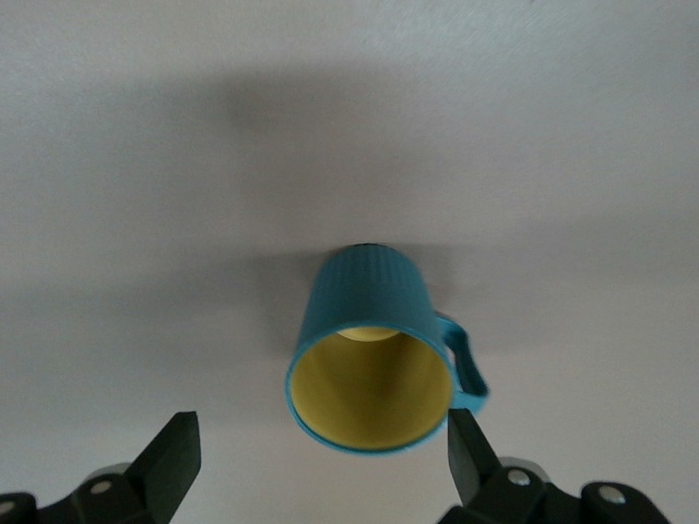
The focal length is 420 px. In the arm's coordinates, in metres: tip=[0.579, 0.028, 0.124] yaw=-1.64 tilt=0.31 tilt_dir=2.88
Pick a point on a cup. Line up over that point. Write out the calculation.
Cup: at (371, 348)
Where the gripper would land: (345, 275)
Gap right in the image: about 0.019 m
Gap up in the image: about -0.051 m
Image right, in the arm's axes = (cos(yaw), sin(yaw)) = (cos(-1.64), sin(-1.64)) = (-0.069, -0.998)
Image up, in the arm's axes = (-sin(yaw), cos(yaw)) = (0.998, -0.069)
Move = gap right * image right + gap up * image up = 0.019 * (-0.069, -0.998) + (-0.051) * (0.998, -0.069) = (-0.052, -0.015) m
Target = tip + move = (0.579, 0.028) + (-0.052, -0.015) = (0.527, 0.013) m
Distance to move = sqrt((-0.052)^2 + (-0.015)^2) = 0.054 m
Already lined up (within 0.02 m)? 0.054 >= 0.02, so no
